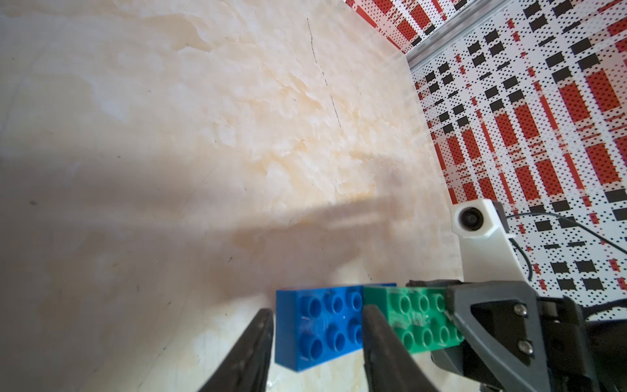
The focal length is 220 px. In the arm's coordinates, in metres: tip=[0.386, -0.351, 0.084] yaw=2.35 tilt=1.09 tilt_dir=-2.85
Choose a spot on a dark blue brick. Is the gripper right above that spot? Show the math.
Dark blue brick: at (319, 329)
Where the gripper would land: (298, 316)
Offset right in the picture: about 0.013 m
Offset up in the picture: about -0.006 m
Picture right, in the arm's axes = (cos(yaw), sin(yaw)) = (cos(2.35), sin(2.35)) = (-0.703, 0.711)
Picture up, in the arm's axes = (-sin(yaw), cos(yaw)) = (-0.711, -0.703)
Move = offset right * picture right + offset up * picture up = 0.013 * (-0.703, 0.711) + (-0.006) * (-0.711, -0.703) = (-0.005, 0.013) m
Goal = tip + move = (0.386, -0.351) + (-0.005, 0.013) = (0.381, -0.338) m
Distance to move = sqrt((-0.005)^2 + 0.013^2) = 0.014 m
Lined up (within 0.02 m)? 0.014 < 0.02, so yes
